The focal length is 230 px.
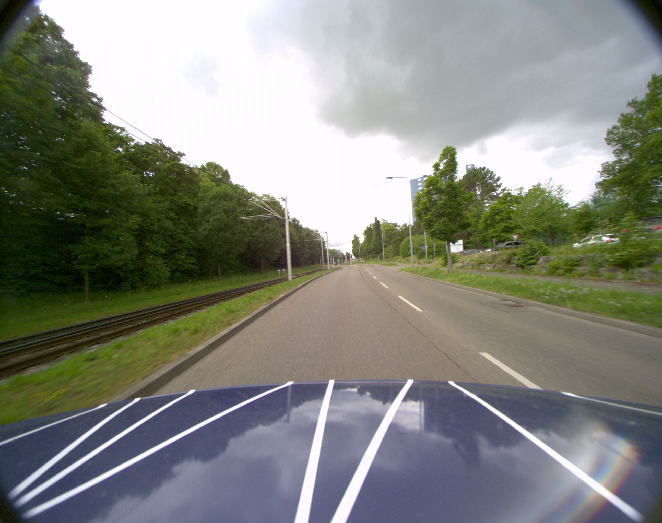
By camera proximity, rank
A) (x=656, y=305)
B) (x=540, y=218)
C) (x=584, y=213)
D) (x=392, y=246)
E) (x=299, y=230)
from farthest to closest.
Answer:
(x=392, y=246) → (x=299, y=230) → (x=540, y=218) → (x=584, y=213) → (x=656, y=305)

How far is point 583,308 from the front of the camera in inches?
236

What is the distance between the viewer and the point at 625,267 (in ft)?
28.9

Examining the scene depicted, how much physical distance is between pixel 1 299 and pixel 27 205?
494 centimetres

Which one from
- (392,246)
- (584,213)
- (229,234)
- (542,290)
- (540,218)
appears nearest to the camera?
(542,290)

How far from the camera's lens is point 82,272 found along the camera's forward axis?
49.2 feet

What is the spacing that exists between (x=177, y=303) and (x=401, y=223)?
210 feet

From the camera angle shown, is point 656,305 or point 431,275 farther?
point 431,275

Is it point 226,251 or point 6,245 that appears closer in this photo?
point 6,245

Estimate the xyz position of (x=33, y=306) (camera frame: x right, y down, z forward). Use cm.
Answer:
(-1572, 222, 1224)

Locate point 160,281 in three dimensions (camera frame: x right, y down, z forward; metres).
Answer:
(-15.24, 1.52, 20.61)

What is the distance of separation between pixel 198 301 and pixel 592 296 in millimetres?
15766

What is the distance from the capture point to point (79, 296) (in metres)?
14.7

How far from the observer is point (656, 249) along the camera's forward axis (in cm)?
843

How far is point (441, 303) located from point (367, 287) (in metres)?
6.16

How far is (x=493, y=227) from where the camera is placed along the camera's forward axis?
41150 millimetres

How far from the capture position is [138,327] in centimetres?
806

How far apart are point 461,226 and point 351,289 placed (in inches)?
332

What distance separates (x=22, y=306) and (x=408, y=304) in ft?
62.9

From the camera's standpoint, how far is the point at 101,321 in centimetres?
927

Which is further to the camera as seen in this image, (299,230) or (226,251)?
(299,230)

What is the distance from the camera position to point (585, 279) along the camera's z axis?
10181 millimetres

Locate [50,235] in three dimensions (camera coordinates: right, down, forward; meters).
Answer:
(-16.50, -1.70, 13.61)
